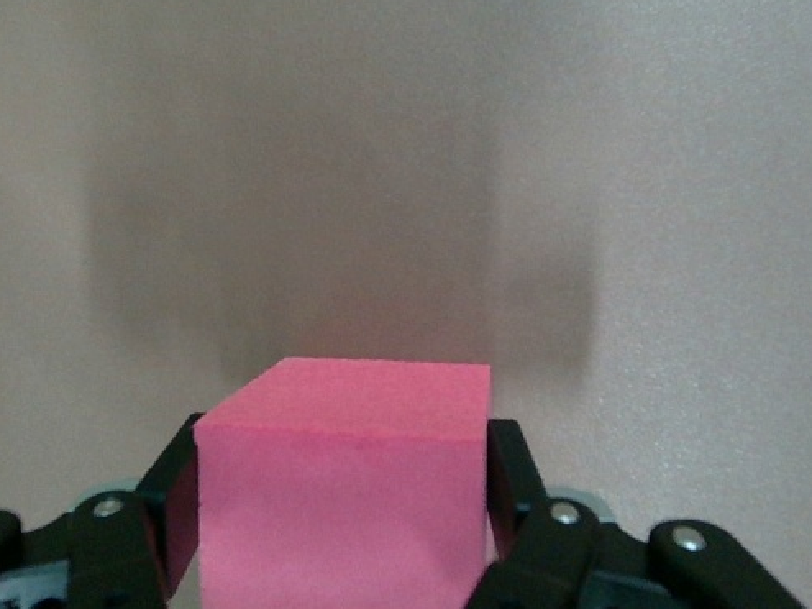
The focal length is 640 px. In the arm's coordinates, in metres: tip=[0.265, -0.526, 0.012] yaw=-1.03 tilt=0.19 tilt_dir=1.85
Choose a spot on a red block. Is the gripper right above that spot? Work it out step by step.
Red block: pixel (345, 483)
Spot straight below the gripper: (354, 465)
Offset right in the image ~ 0.008 m
Offset up in the image ~ 0.011 m, after correcting for the viewing angle (in raw pixels, the point is below the landing spot)
Image right, in the arm's axes = (cos(yaw), sin(yaw)) = (cos(-1.03), sin(-1.03)) = (0.515, -0.857)
Image up, in the arm's axes = (-sin(yaw), cos(yaw)) = (0.857, 0.515)
Move = offset right * image right + offset up * image up = 0.008 * (0.515, -0.857) + 0.011 * (0.857, 0.515) = (0.014, -0.001) m
Target = tip + move = (0.265, -0.526) + (0.014, -0.001) = (0.279, -0.527) m
Length of the move = sqrt(0.014**2 + (-0.001)**2) = 0.014 m
Lined up (within 0.02 m)? 0.014 < 0.02, so yes
